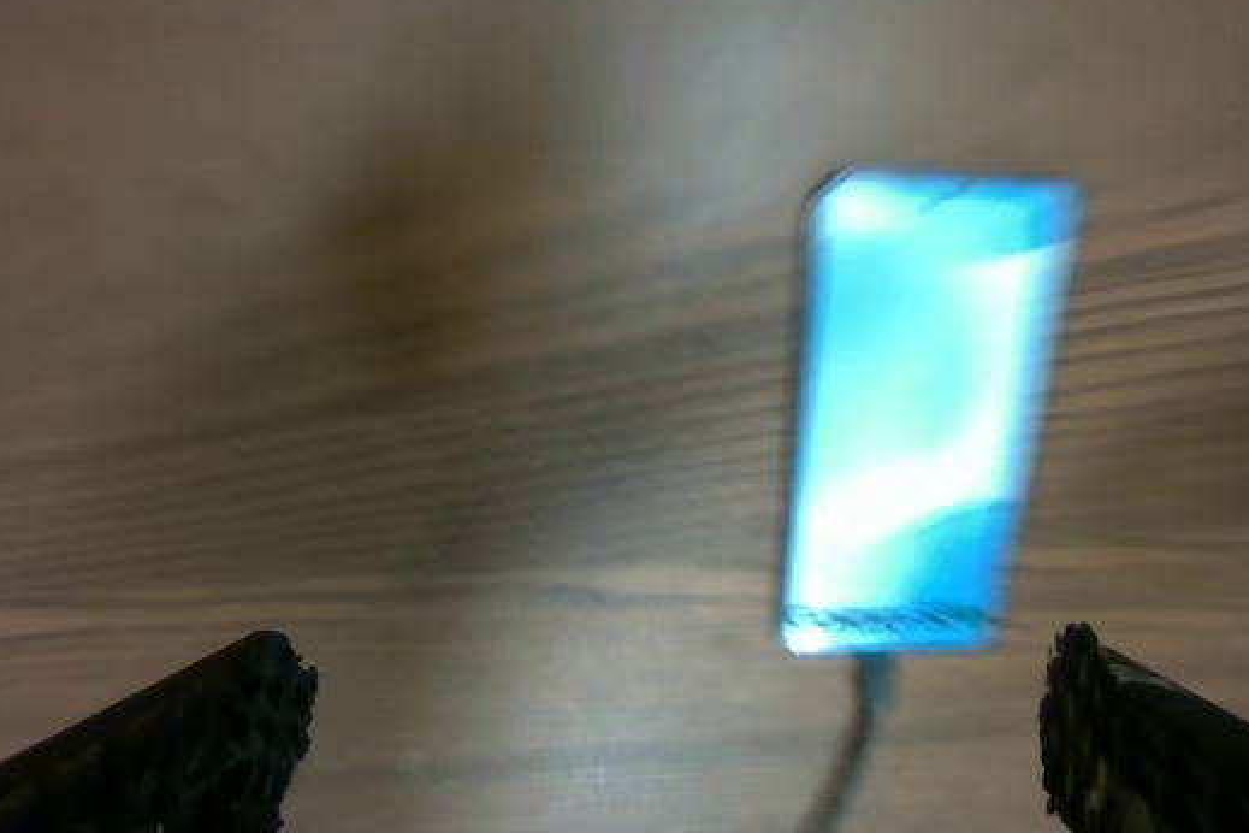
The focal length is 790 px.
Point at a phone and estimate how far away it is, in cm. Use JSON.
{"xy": [937, 246], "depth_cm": 22.4}
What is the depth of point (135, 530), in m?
0.234
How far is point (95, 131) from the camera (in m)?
0.201
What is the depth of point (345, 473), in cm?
23.5
